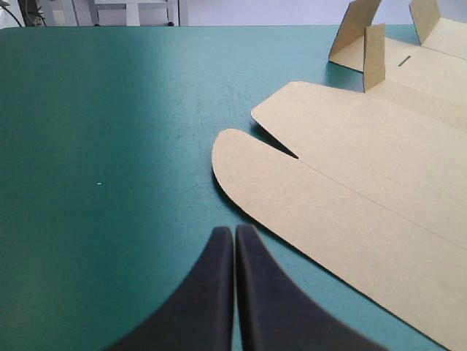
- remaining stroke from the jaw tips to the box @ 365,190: 25.1 cm
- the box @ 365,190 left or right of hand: right
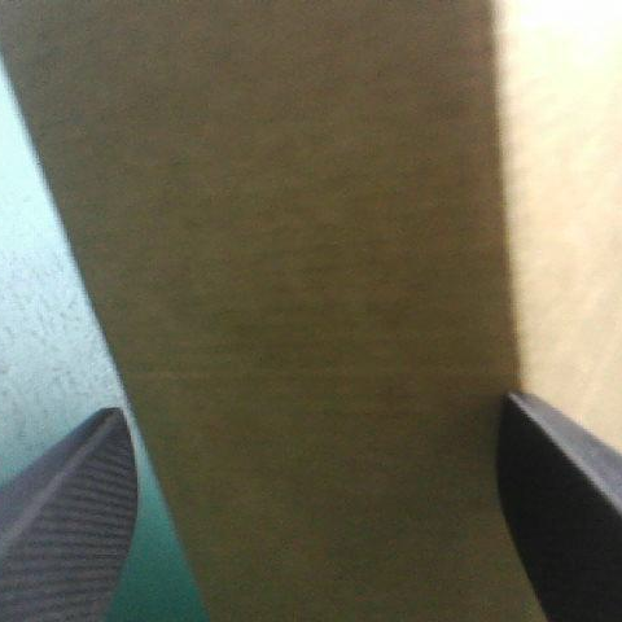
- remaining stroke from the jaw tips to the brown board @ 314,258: 1.2 cm
